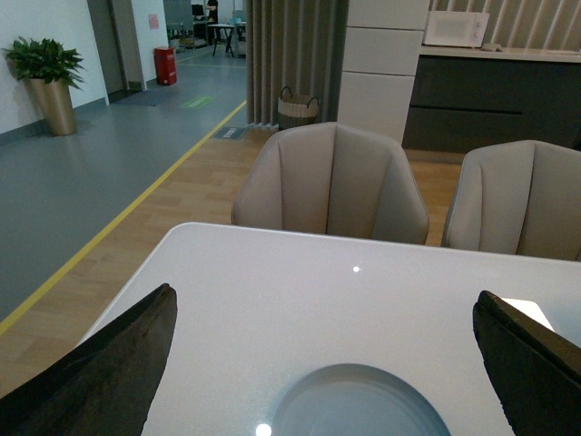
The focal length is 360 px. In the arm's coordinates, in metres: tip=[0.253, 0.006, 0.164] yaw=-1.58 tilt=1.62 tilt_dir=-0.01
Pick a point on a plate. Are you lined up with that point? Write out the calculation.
Plate: pixel (346, 399)
Going straight down, the gripper lands: below the picture
Gap right in the picture ≈ 0.072 m
Gap up in the picture ≈ 0.219 m
Picture right, in the arm's axes = (cos(yaw), sin(yaw)) = (cos(-1.58), sin(-1.58)) = (-0.009, -1.000)
Picture up, in the arm's axes = (-sin(yaw), cos(yaw)) = (1.000, -0.009)
Move = gap right · picture right + gap up · picture up = 0.072 · (-0.009, -1.000) + 0.219 · (1.000, -0.009) = (0.218, -0.074) m
Goal = tip + move = (0.253, 0.006) + (0.218, -0.074) = (0.471, -0.068) m
Distance to move = √(0.218² + (-0.074)²) = 0.230 m
Lined up (within 0.02 m)? 0.230 ≥ 0.02, so no
